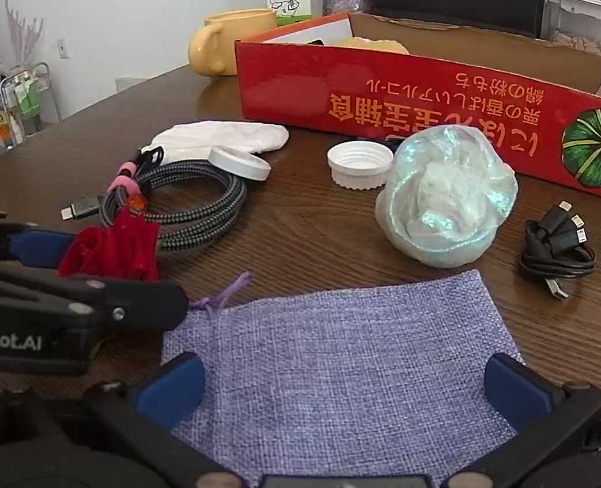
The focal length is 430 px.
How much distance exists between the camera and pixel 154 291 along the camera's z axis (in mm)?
148

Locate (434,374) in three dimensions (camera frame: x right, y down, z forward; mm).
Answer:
(49, 49, 149)

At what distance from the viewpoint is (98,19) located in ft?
3.853

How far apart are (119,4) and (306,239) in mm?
1263

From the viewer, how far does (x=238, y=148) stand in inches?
11.65

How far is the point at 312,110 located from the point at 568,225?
0.682 feet

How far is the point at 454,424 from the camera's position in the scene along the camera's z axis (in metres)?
0.132

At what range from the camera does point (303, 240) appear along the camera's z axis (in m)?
0.226

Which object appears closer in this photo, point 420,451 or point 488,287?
point 420,451

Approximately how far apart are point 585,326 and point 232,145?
0.249m

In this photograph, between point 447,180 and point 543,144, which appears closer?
point 447,180

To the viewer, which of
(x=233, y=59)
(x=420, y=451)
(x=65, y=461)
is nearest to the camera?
(x=65, y=461)

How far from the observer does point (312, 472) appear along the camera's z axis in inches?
4.96

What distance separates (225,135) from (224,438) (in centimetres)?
23.6

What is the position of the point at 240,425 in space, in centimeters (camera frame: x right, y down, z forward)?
(-2.2, 6.4, 14.2)

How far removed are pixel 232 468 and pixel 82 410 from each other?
68mm

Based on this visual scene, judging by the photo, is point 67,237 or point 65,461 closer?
point 65,461

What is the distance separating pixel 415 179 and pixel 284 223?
0.088 m

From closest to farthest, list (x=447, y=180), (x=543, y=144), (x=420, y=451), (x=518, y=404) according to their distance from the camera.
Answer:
(x=518, y=404), (x=420, y=451), (x=447, y=180), (x=543, y=144)

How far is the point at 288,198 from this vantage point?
0.260 m

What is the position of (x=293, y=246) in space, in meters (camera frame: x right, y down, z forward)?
(-0.004, 0.001, 0.223)

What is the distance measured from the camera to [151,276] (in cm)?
17.6

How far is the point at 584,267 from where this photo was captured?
0.168m
